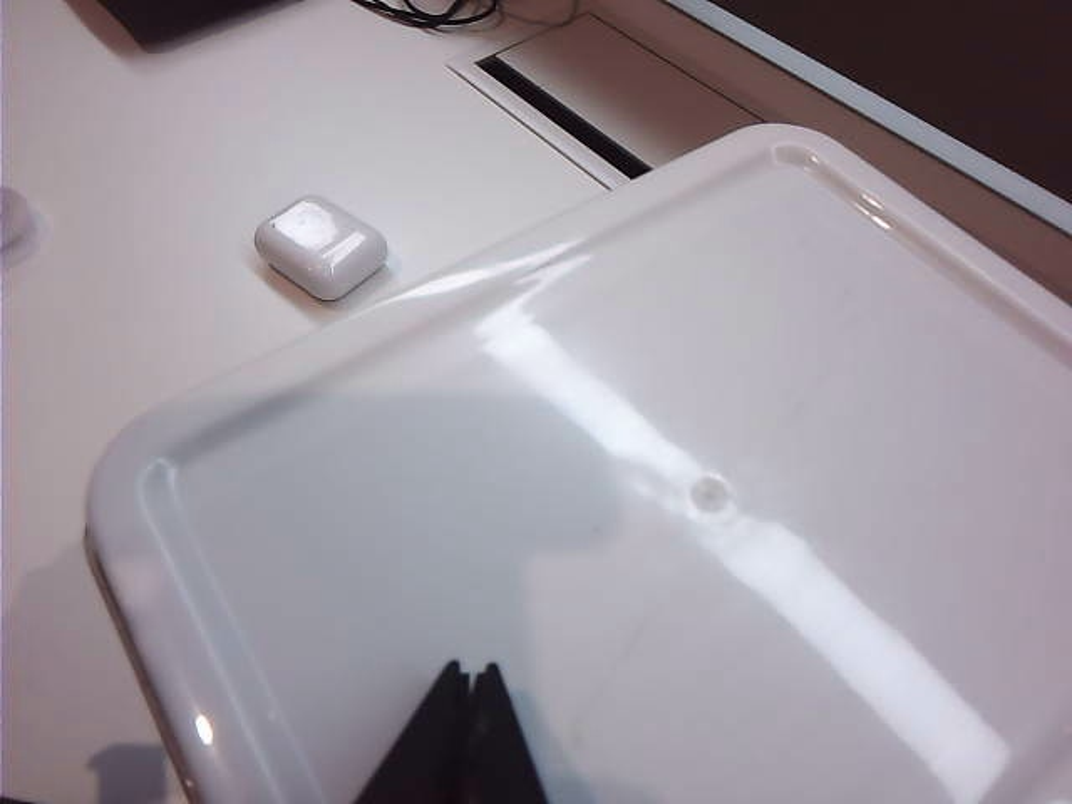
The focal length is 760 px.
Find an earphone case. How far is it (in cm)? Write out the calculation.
Pixel: (322, 247)
Edge pixels: (273, 216), (369, 280)
Size in pixels = √((369 - 273)² + (280 - 216)²) = 115 px
Physical size ≈ 5.3 cm
Distance = focal length × physical size / size in pixels = 760 × 5.3 / 115 = 35.0 cm
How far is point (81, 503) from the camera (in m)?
0.296
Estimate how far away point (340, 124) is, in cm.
42.8
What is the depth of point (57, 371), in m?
0.331
